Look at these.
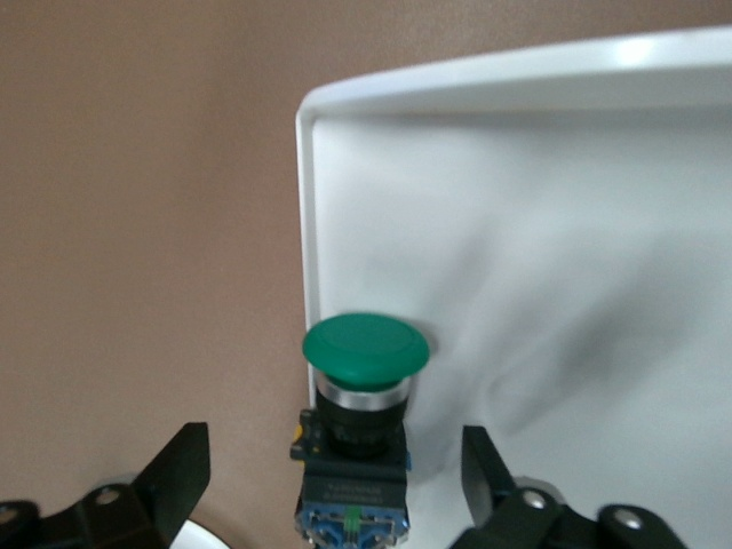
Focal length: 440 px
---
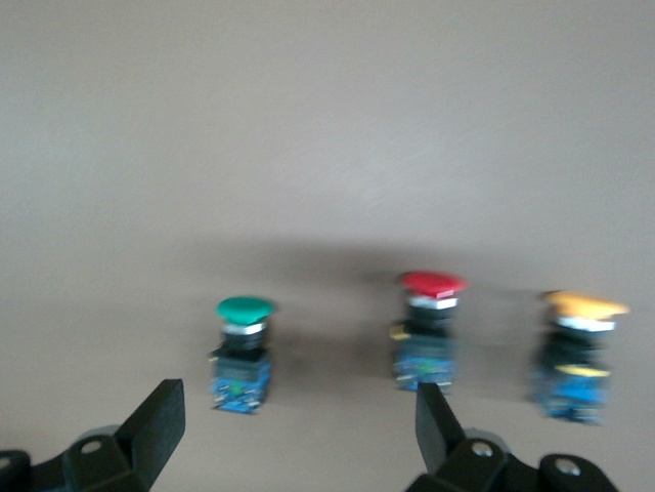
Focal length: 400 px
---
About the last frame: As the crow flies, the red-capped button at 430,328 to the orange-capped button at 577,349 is 0.095 meters.
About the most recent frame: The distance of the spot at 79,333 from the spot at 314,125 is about 0.253 meters.
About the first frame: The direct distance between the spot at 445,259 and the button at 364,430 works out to 0.083 meters.
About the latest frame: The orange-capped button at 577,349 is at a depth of 0.256 meters.
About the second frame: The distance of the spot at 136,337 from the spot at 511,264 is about 0.292 meters.
